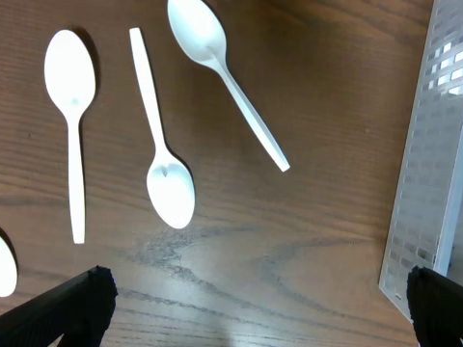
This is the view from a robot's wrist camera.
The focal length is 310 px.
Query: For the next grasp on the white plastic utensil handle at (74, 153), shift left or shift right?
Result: Left
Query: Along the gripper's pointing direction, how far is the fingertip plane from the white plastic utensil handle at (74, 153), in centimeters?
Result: 16.4 cm
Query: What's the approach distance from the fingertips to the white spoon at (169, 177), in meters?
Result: 0.163 m
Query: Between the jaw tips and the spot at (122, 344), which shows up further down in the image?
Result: The spot at (122, 344)
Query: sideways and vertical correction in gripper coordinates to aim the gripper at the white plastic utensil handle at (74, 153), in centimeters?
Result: 14.9 cm to the left; 2.4 cm down
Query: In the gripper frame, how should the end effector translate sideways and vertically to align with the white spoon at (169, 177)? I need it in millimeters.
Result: 74 mm to the left; 46 mm down
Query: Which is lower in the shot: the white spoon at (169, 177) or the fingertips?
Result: The fingertips
